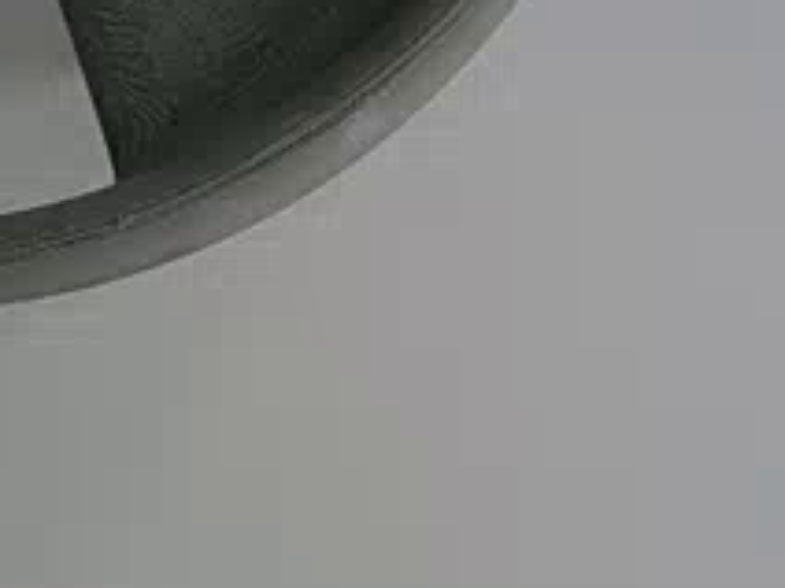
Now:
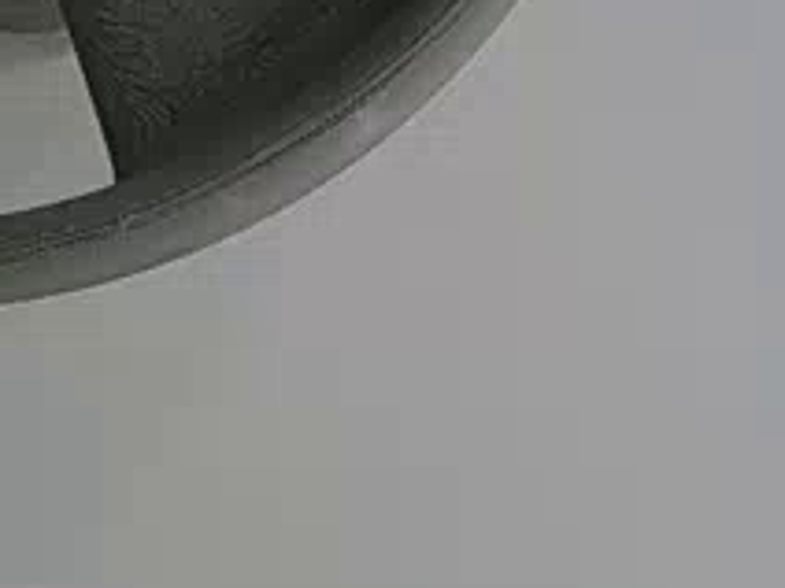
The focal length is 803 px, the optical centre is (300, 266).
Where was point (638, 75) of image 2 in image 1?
[710, 97]
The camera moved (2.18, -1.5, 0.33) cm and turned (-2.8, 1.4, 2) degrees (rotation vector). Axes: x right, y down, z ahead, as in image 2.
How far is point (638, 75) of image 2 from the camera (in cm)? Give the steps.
In image 1: (710, 97)
Lens distortion: small
With the camera's turn undone = (710, 97) rotated by (2.8, -1.4, -2) degrees = (683, 44)
Disparity in x = 683 - 638 = 45 px
Pixels from centre = 683 - 300 = 383 px
Depth = (focal length × move right - pixels from centre × move ahead) / disparity = (803 × 2.18 - 383 × 0.33) / 45 = (1750.54 - 126.39) / 45 = 1624.15 / 45 = 36.1 cm
